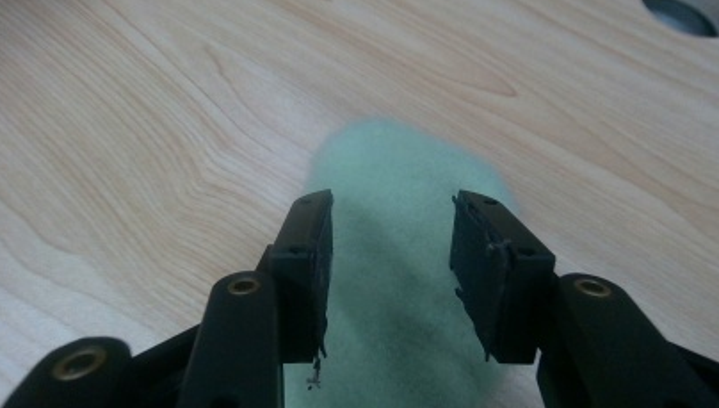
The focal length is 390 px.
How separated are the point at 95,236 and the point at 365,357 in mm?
108

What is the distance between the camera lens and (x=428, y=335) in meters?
0.093

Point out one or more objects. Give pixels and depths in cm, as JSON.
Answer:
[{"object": "green folded sock", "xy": [406, 305], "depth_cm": 9.5}]

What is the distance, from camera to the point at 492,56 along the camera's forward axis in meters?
0.171

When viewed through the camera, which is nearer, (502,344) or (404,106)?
(502,344)

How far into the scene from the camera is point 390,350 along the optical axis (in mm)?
92

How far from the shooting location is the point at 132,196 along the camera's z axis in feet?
0.465

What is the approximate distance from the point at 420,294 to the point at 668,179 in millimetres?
118

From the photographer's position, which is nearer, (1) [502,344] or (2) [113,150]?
(1) [502,344]

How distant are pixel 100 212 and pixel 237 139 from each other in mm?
56

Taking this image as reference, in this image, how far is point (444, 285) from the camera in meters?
0.097

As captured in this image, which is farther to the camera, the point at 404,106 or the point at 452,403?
the point at 404,106

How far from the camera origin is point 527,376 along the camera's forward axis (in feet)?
0.343

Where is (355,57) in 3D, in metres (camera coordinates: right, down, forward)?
(-0.002, -0.064, 0.170)

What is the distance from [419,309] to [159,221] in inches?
3.88

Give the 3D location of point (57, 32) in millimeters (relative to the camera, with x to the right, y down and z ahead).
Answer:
(-138, -78, 175)

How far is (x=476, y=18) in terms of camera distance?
181mm

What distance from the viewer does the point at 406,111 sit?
15.8 centimetres
